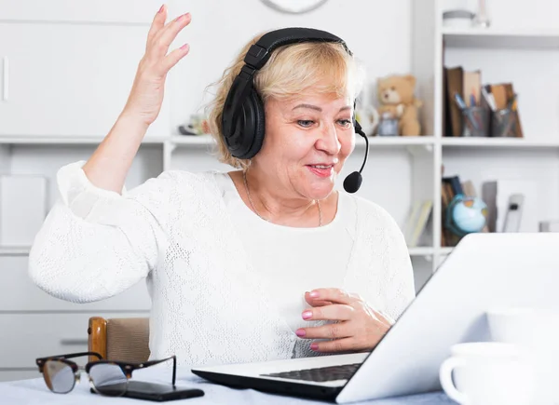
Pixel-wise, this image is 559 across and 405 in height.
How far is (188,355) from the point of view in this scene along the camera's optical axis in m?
1.34

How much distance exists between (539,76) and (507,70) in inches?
5.4

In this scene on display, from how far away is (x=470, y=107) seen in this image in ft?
9.41

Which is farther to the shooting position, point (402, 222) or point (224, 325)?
point (402, 222)

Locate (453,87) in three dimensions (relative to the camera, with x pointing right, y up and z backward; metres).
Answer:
(0.65, 0.43, -2.86)

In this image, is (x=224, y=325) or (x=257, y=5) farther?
(x=257, y=5)

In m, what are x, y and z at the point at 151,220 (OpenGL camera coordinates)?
(-0.22, -0.03, -1.34)

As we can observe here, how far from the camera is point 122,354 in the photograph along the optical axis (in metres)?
1.62

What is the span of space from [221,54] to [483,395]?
2.48 meters

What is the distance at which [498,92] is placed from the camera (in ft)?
9.76

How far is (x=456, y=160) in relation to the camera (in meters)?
3.10

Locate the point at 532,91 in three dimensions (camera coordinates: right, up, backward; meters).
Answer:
(1.02, 0.45, -3.12)

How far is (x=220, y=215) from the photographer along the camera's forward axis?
4.66ft

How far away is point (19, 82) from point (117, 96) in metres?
0.35

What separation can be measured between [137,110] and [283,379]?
55 centimetres

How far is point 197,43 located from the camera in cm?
298

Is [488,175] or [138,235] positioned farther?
[488,175]

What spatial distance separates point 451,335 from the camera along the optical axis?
0.75 m

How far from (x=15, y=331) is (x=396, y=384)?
217 cm

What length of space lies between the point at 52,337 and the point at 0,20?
3.68ft

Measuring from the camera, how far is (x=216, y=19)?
9.81ft
